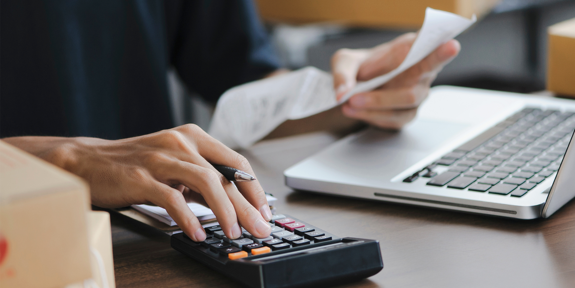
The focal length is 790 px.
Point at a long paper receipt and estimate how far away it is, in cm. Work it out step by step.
Location: (312, 88)
Opposite edges: (211, 132), (475, 19)
Apparent size = sqrt((475 - 211)^2 + (132 - 19)^2) = 287 px
Physical size: about 27.0 cm
Depth = focal length * physical size / apparent size = 790 * 27.0 / 287 = 74.3 cm
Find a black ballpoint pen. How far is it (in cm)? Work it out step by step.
Location: (233, 174)
Opposite edges: (211, 165), (253, 180)
Apparent size = sqrt((253 - 211)^2 + (180 - 165)^2) = 45 px
Physical size: about 3.0 cm
Depth = focal length * physical size / apparent size = 790 * 3.0 / 45 = 52.7 cm
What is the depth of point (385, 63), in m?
0.794
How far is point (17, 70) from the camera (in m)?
0.879
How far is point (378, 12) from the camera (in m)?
1.023
